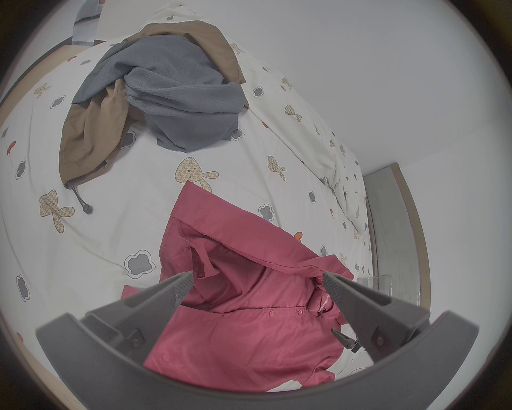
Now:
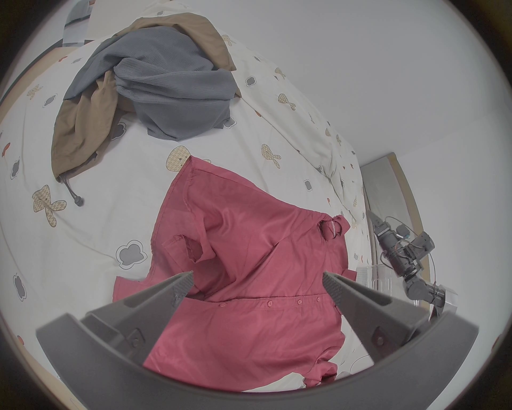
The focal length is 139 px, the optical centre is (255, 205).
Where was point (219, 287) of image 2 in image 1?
[223, 297]
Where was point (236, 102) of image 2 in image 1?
[244, 113]
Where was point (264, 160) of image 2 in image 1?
[269, 172]
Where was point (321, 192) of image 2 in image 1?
[324, 203]
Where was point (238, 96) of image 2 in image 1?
[246, 107]
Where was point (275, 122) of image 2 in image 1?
[281, 133]
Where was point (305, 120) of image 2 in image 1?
[310, 132]
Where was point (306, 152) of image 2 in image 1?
[310, 163]
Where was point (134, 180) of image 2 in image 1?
[143, 191]
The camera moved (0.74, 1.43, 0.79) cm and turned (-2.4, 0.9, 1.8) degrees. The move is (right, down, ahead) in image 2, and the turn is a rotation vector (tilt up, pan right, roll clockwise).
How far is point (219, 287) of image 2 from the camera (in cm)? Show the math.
In image 1: (223, 297)
Lens distortion: too large to triangulate
Depth by eye ≈ 19.6 cm
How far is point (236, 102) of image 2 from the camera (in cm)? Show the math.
In image 1: (244, 113)
Lens distortion: too large to triangulate
Depth by eye ≈ 38.1 cm
